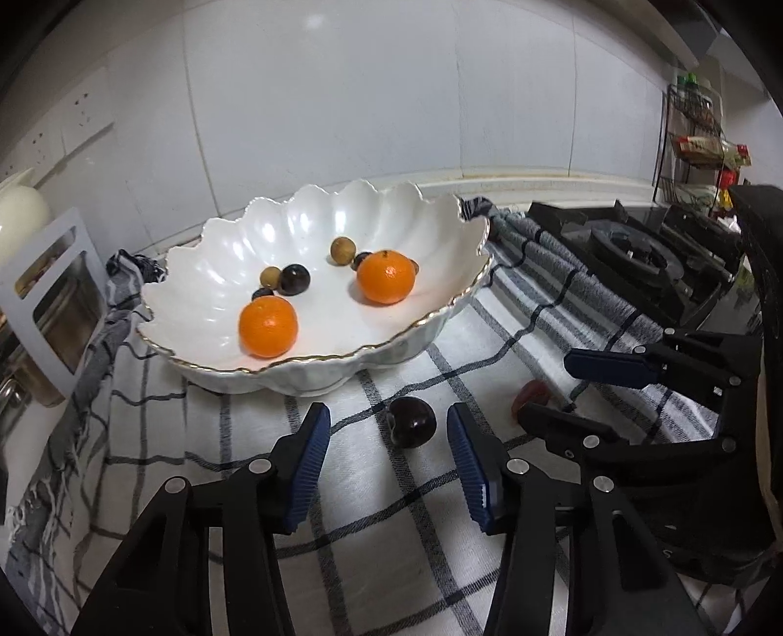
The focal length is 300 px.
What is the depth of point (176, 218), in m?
0.29
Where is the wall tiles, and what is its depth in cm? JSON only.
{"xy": [318, 123], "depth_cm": 28.8}
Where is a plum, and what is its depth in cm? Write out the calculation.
Position in the image: (411, 422)
Edges: (388, 427), (435, 414)
Size in pixels = sqrt((435 - 388)**2 + (427 - 414)**2) = 49 px
True size ~ 2.6 cm
Distance = focal length * true size / size in pixels = 300 * 2.6 / 49 = 15.9 cm
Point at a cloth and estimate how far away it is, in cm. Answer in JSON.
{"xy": [402, 514], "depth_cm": 13.2}
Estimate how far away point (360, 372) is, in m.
0.20
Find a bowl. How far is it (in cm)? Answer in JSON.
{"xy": [206, 255], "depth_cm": 25.6}
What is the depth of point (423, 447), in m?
0.16
